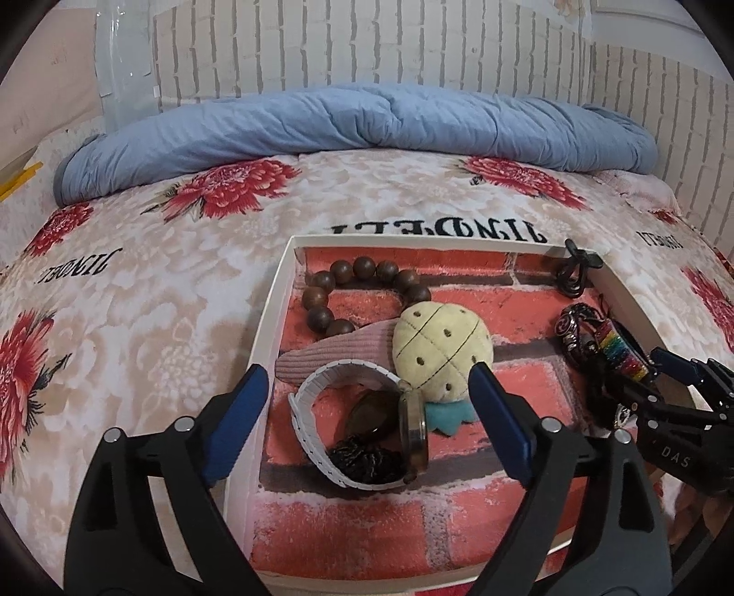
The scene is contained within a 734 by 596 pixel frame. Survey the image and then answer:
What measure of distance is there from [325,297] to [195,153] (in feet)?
1.759

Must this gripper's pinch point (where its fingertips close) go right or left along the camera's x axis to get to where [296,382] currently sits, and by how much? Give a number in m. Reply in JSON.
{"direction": "left", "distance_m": 0.042}

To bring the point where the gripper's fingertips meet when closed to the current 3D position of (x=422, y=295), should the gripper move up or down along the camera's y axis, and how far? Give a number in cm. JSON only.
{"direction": "up", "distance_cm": 3.3}

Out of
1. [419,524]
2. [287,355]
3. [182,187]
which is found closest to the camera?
[419,524]

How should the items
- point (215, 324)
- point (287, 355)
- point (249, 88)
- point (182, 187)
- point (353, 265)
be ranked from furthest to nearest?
point (249, 88) > point (182, 187) > point (353, 265) > point (215, 324) > point (287, 355)

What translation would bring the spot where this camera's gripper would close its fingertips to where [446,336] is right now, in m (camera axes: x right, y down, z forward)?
(0.041, -0.012, 0.012)

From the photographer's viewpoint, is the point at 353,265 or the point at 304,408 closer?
the point at 304,408

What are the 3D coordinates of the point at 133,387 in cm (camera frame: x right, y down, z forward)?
(-17.2, 7.0, 14.7)

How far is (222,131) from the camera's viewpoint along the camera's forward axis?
48.0 cm

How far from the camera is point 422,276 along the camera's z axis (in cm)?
24.7

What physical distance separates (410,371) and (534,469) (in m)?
0.086

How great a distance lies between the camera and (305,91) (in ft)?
1.784

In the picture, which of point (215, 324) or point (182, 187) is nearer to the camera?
point (215, 324)

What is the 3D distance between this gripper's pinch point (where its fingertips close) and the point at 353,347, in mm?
26

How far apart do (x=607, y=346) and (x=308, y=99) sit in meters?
0.661

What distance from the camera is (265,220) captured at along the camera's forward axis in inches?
12.83

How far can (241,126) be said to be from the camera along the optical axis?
485 millimetres

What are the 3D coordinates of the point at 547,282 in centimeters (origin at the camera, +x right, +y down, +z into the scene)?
(18.4, -1.0, 24.9)

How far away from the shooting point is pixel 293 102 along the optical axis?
1.645 ft

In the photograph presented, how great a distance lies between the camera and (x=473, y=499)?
0.112m

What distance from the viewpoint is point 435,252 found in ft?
0.810

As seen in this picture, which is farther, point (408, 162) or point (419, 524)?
point (408, 162)

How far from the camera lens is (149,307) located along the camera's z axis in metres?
0.207

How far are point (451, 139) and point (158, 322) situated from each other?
24.76 inches

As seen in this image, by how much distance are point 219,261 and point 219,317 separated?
0.083 meters

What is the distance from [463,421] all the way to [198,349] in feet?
0.604

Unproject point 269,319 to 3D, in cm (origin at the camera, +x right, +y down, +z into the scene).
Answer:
(-6.2, 1.7, 17.0)
